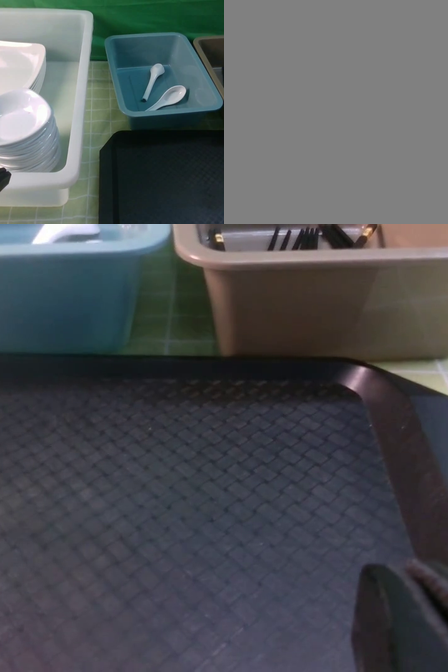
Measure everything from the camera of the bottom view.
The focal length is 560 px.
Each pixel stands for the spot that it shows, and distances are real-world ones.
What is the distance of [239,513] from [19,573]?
11.2cm

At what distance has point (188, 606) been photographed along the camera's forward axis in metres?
0.251

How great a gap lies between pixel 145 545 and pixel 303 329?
0.597 feet

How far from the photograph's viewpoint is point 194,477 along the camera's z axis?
1.029 feet

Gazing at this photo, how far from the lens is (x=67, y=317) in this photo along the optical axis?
375 millimetres

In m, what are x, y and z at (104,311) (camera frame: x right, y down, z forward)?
(-0.080, -0.091, 0.376)

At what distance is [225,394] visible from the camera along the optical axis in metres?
0.372

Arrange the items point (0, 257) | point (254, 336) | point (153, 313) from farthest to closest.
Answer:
point (153, 313) > point (254, 336) > point (0, 257)

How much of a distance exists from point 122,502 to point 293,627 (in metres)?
0.110

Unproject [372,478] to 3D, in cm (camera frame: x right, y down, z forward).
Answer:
(8.2, 1.7, 31.7)

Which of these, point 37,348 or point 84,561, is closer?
point 84,561

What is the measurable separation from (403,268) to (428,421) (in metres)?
0.096

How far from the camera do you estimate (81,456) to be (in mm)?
323

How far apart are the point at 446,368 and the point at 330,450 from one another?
133mm

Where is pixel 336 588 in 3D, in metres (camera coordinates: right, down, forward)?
(0.051, 0.064, 0.260)

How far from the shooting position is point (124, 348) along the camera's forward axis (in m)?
0.418

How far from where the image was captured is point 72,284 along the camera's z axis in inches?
13.87

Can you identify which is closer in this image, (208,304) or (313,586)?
(313,586)

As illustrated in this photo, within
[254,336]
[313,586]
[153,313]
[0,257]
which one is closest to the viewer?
[313,586]

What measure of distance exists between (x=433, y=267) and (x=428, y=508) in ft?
0.491

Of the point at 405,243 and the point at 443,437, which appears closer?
the point at 443,437

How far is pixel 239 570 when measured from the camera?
0.266 meters

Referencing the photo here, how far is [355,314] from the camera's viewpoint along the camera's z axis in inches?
14.44
